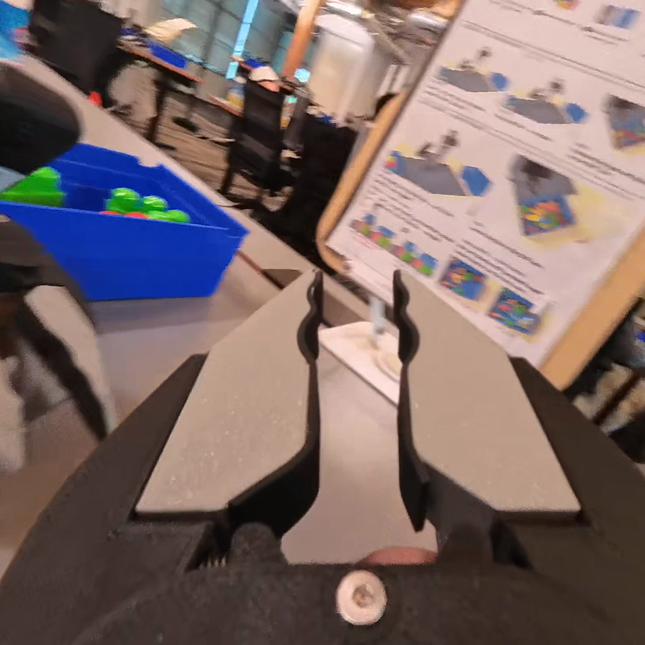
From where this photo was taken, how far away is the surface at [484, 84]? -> 17.0 inches
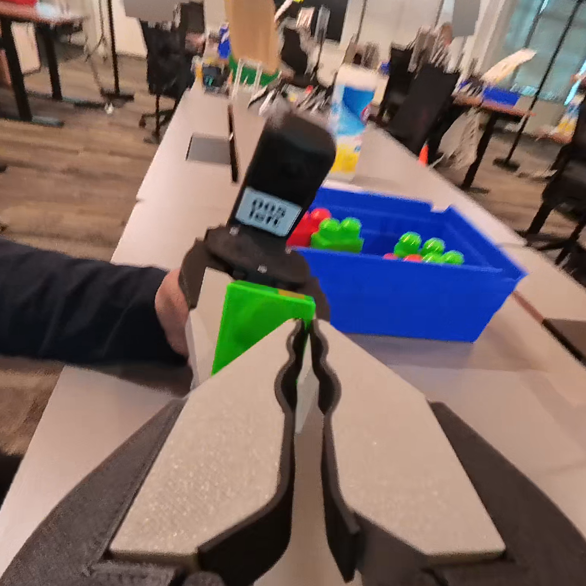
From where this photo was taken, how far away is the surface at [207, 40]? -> 152.8 inches
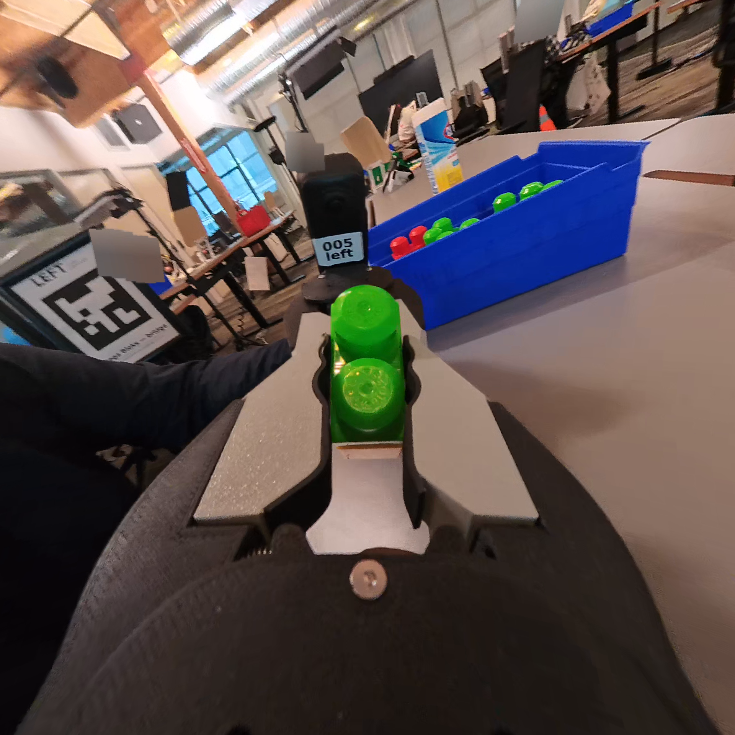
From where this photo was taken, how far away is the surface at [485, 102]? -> 195.2 inches
